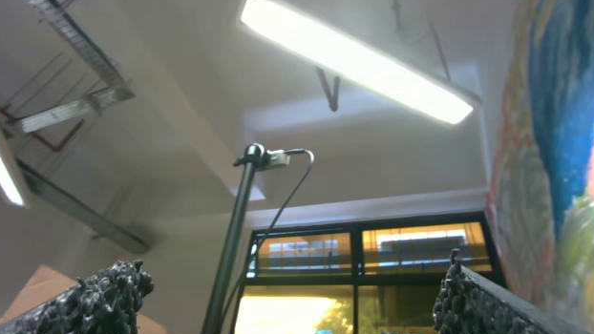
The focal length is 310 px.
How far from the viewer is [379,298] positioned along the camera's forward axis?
9.970 feet

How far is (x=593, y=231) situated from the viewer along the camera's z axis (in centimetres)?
111.8

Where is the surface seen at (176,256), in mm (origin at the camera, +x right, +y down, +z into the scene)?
(-1541, 1137, 3922)

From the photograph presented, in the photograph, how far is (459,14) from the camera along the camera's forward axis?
5.941 feet

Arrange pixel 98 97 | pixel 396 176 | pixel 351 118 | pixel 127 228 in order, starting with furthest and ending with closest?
pixel 127 228
pixel 396 176
pixel 351 118
pixel 98 97

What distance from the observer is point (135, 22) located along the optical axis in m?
2.112

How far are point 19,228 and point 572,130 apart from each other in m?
4.709

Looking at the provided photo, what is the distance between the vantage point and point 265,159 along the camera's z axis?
0.528 m

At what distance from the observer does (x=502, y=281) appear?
2410 millimetres

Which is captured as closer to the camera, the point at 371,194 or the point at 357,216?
the point at 371,194

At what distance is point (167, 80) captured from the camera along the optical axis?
92.75 inches

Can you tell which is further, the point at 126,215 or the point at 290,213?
the point at 126,215

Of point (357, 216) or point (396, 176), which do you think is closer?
point (396, 176)

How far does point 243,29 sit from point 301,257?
2778 millimetres

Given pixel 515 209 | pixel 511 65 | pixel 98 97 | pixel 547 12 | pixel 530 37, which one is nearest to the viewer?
pixel 547 12

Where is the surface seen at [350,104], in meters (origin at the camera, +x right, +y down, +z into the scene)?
(0.444, -0.518, 2.567)

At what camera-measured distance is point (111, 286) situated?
0.078m

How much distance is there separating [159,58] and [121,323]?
2.601 m

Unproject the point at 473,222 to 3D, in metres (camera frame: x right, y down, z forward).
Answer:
(1.691, 0.536, 2.977)

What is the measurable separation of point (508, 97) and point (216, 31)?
1.927 metres

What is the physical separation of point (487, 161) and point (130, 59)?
9.454 feet

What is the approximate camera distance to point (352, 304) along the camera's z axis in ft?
10.178

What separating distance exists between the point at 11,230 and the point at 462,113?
4.382m
